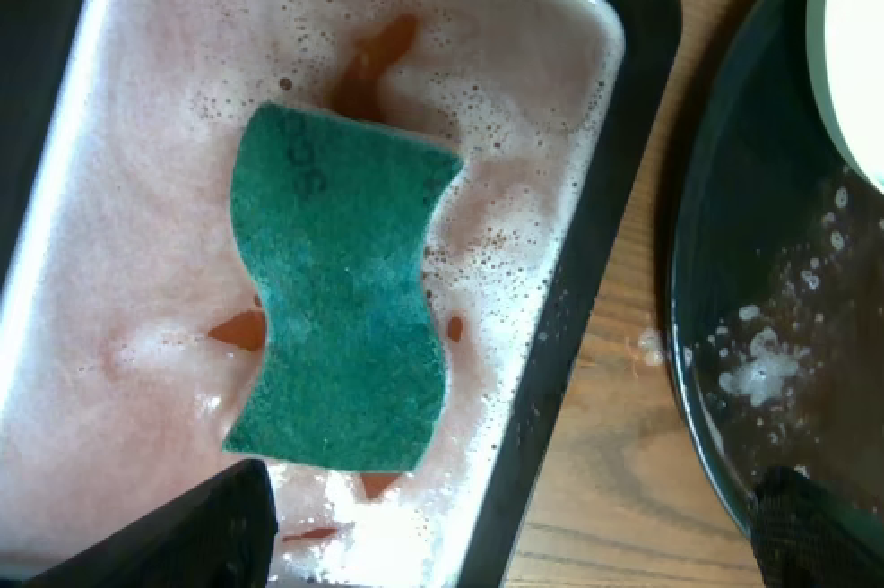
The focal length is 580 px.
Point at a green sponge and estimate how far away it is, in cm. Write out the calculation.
Pixel: (339, 181)
Edge pixels: (325, 467), (350, 120)
Apparent size = √((350 − 325)² + (467 − 120)²) = 348 px
Actual size ≈ 11.3 cm
Depth = focal length × actual size / apparent size = 580 × 11.3 / 348 = 18.8 cm
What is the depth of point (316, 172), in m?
0.183
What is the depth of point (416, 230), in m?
0.195
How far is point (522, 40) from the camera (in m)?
0.213
